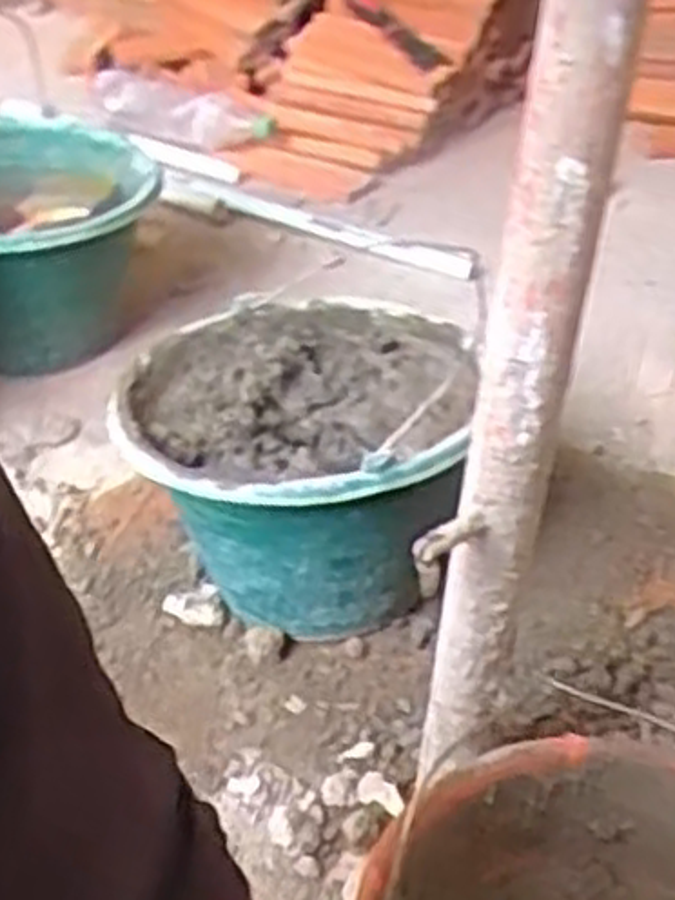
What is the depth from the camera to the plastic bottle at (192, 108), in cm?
163.0
